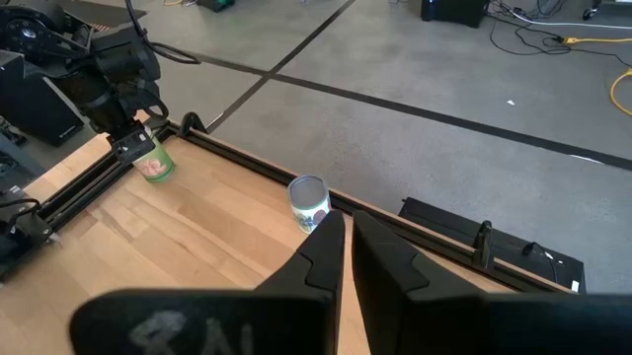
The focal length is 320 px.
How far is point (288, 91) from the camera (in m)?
2.270
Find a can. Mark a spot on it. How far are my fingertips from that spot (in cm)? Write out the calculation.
Where the fingertips would meet: pixel (346, 229), depth ≈ 10.9 cm
Can: pixel (308, 191), depth ≈ 49.7 cm
Ahead = object depth - fingertip depth = 49.7 - 10.9 = 38.8 cm
Right of the fingertips ≈ -2.2 cm
Down from the fingertips ≈ 0.7 cm
Total distance = sqrt(ahead^2 + right^2 + down^2) = sqrt(38.8^2 + (-2.2)^2 + 0.7^2) = 38.9 cm
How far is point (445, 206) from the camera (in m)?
1.512
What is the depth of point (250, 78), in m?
2.450
